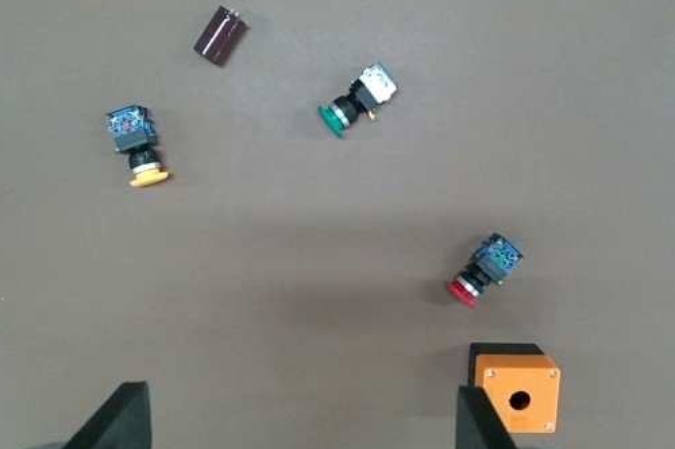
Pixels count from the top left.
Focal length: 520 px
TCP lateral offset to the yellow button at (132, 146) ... Left by 19.6 cm.
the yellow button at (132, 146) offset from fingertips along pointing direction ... 37.4 cm.
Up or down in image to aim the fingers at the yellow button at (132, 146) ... Up.
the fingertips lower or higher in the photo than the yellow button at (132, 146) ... Lower.
